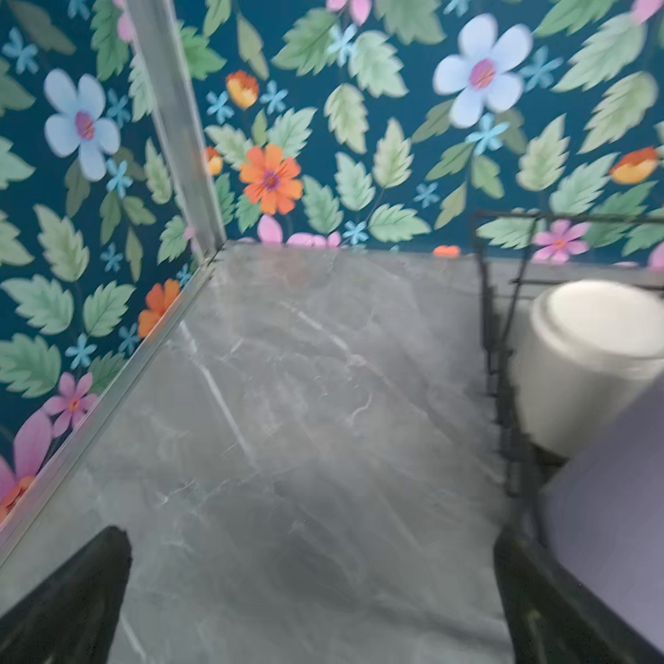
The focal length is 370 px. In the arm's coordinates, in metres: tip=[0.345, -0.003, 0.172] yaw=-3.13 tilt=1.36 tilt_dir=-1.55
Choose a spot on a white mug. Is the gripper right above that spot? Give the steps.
White mug: at (597, 357)
Where the gripper would land: below the image
Offset right in the image ≈ 0.154 m
Offset up in the image ≈ 0.109 m
Image right, in the arm's axes = (cos(yaw), sin(yaw)) = (cos(-3.13), sin(-3.13)) = (-1.000, -0.012)
Image up, in the arm's axes = (-sin(yaw), cos(yaw)) = (0.012, -1.000)
Move = offset right × image right + offset up × image up = 0.154 × (-1.000, -0.012) + 0.109 × (0.012, -1.000) = (-0.153, -0.111) m
Goal = tip + move = (0.345, -0.003) + (-0.153, -0.111) = (0.192, -0.114) m
Length of the move = √((-0.153)² + (-0.111)²) = 0.189 m
Lined up (within 0.02 m)? 0.189 ≥ 0.02, so no
